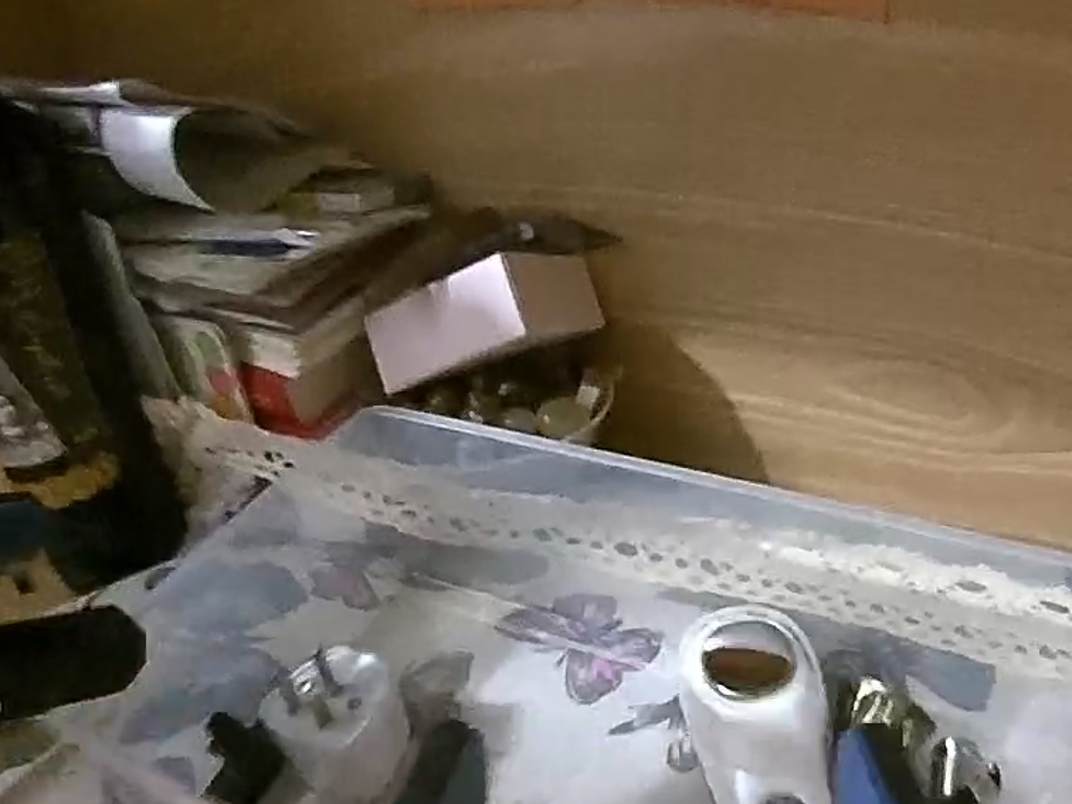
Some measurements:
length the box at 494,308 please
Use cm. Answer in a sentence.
I'd guess 9.6 cm.
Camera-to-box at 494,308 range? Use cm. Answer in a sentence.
That's 31.5 cm.
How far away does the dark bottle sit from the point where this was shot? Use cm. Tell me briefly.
Somewhere near 24.9 cm.
